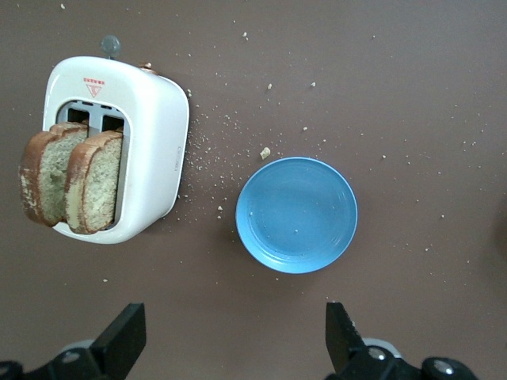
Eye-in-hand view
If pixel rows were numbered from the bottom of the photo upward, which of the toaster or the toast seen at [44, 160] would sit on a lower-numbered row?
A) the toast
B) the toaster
A
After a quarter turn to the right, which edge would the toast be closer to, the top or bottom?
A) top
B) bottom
A
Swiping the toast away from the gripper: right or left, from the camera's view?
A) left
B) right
A
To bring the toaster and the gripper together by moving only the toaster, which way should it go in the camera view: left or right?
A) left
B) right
B
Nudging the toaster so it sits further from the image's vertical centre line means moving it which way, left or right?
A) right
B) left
B
